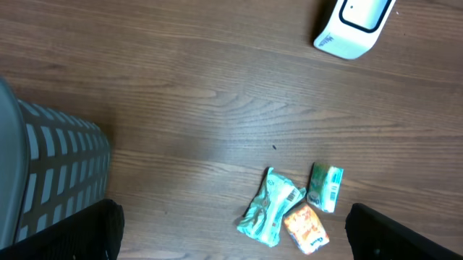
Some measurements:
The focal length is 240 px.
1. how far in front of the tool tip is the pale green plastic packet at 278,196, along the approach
23.6 cm.
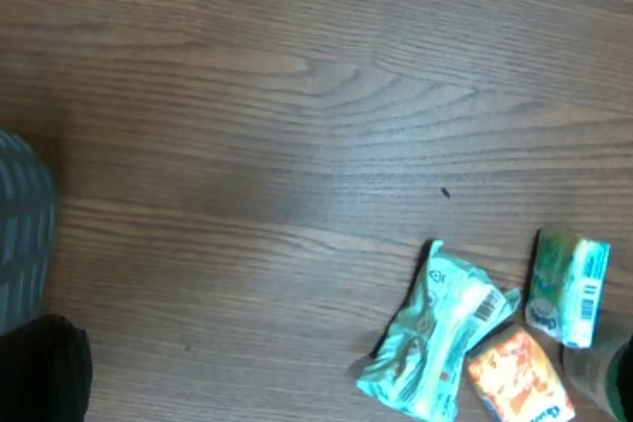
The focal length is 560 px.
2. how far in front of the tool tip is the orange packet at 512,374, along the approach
22.2 cm.
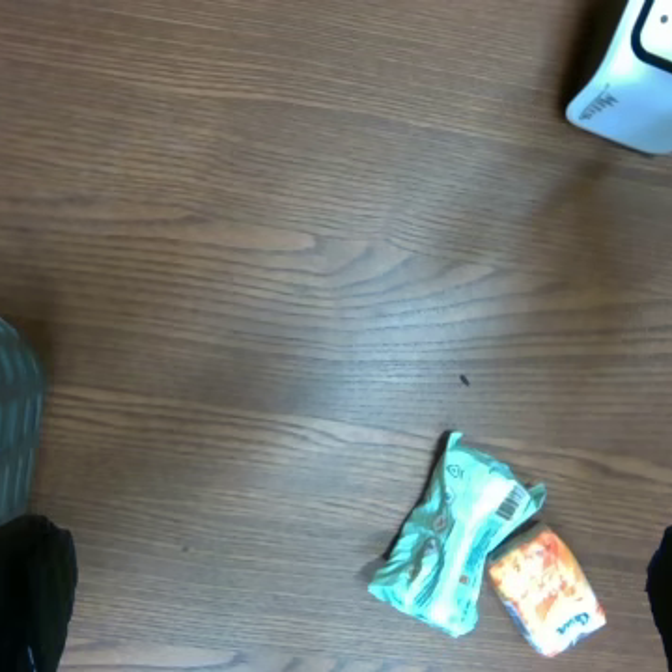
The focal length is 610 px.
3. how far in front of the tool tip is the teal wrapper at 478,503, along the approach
23.8 cm.
